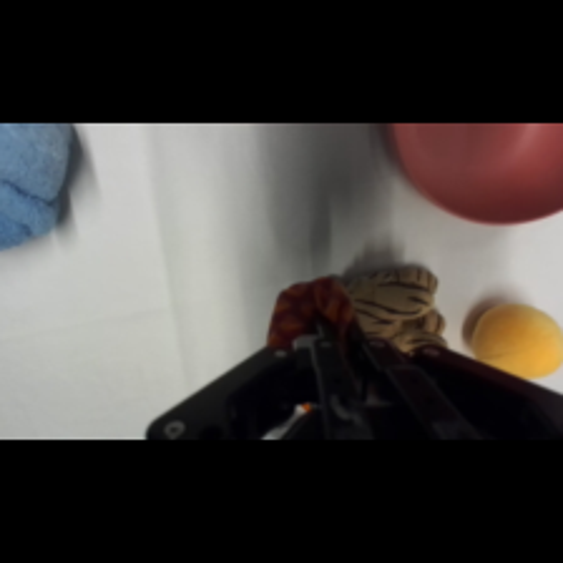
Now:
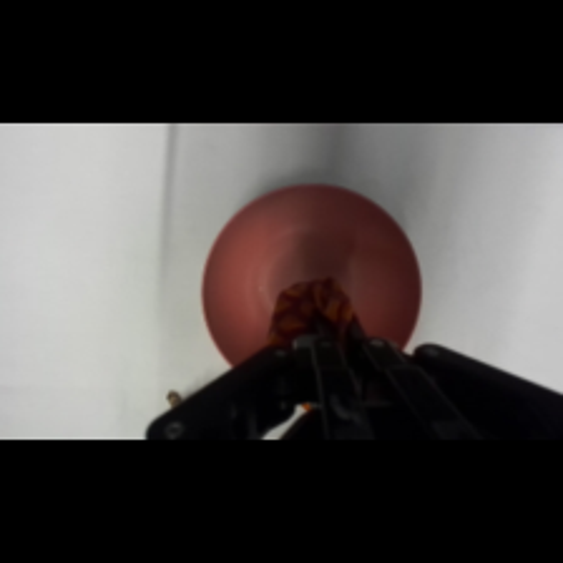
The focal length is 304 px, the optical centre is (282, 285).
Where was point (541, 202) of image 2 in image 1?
out of view
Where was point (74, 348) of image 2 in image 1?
[217, 252]
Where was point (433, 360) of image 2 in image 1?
on the gripper
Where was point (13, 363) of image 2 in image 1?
[158, 282]
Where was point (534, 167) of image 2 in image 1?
out of view
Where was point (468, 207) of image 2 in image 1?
out of view
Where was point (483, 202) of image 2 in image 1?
out of view
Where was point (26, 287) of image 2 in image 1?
[154, 196]
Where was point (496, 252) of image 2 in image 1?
out of view
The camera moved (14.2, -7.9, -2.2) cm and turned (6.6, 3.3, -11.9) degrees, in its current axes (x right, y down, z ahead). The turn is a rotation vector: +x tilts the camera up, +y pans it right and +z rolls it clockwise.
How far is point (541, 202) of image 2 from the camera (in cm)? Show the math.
Same point in image 1: out of view, so can't triangulate
Depth: about 28.1 cm
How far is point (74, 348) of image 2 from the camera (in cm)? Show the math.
Same point in image 1: (217, 252)
Lens distortion: small
Corrected for the turn = (217, 252) rotated by (-6.6, -3.3, 11.9) degrees = (204, 272)
Shift in x = 204 - 74 = 130 px
Pixels from centre = 204 - 282 = -78 px
Depth = (focal length * move right - pixels from centre * move ahead) / shift = (304 * 14.2 - (-78) * (-2.2)) / 130 = (4316.8 - 171.6) / 130 = 4145.2 / 130 = 31.9 cm
